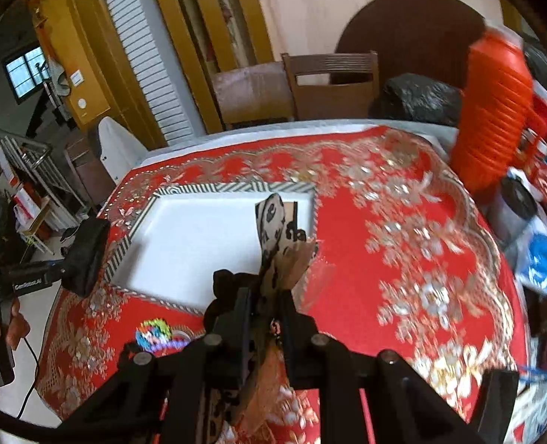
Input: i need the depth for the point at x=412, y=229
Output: 30.9 centimetres
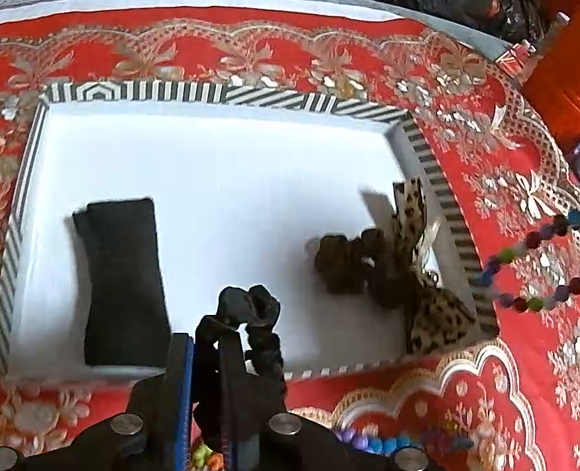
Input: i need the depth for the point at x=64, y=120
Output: 29.0 centimetres
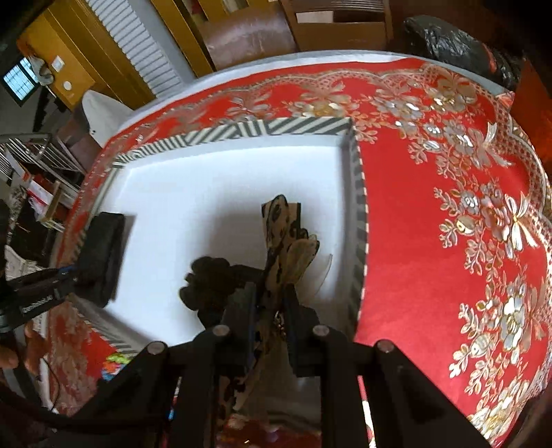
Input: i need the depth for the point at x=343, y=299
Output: 12.7 centimetres
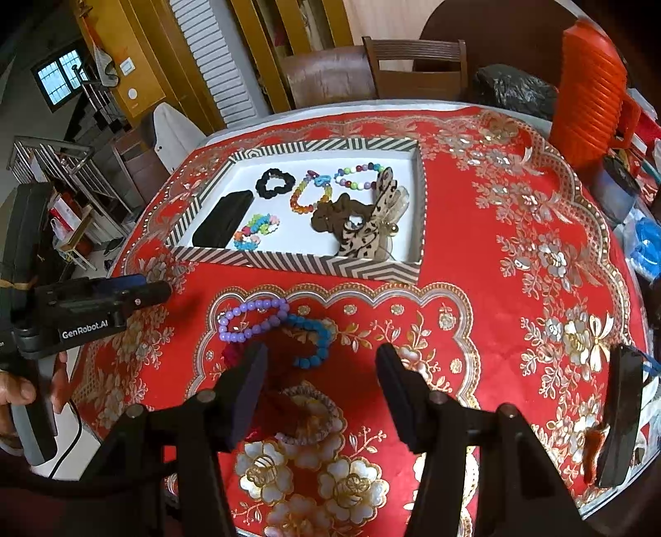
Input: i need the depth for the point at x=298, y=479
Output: 16.3 centimetres
